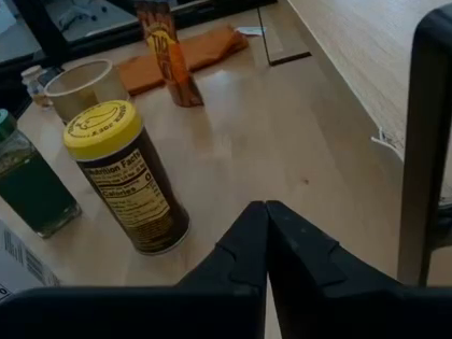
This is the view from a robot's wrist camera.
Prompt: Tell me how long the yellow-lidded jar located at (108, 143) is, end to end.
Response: 11.7 cm

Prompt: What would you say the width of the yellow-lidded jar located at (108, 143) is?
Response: 4.5 cm

